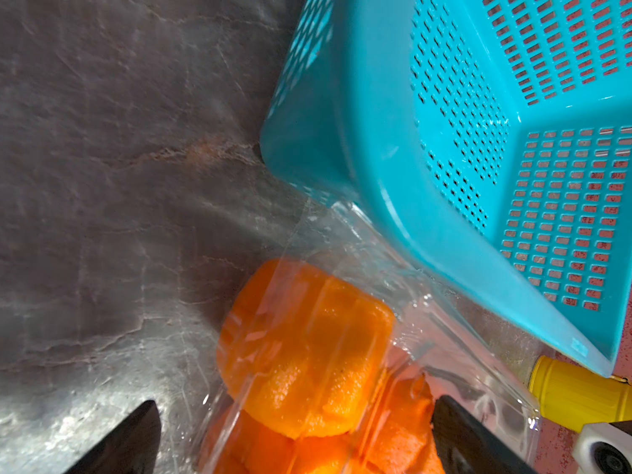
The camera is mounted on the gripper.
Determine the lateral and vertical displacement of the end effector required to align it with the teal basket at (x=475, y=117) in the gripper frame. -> 16.6 centimetres to the right and 7.3 centimetres up.
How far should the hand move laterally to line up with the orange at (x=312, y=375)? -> 0.6 centimetres to the right.
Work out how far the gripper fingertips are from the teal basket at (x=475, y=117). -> 28.8 centimetres.
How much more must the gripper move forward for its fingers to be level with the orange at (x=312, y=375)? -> 1.3 centimetres.
